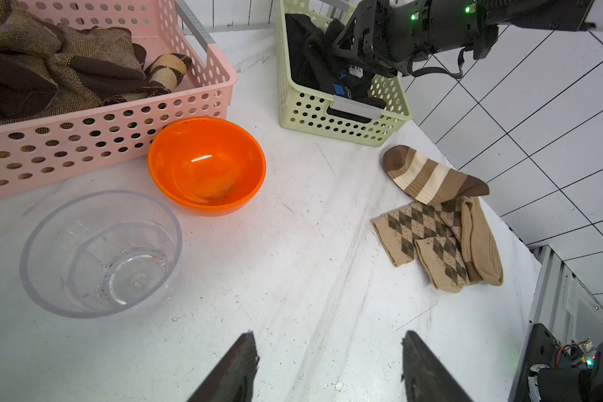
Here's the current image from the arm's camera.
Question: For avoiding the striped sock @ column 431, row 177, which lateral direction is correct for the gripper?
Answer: Left.

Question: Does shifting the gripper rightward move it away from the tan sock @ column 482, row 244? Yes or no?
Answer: No.

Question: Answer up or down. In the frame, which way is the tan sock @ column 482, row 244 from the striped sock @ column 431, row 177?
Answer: Down.

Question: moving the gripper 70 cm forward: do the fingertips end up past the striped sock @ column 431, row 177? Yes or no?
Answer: Yes.

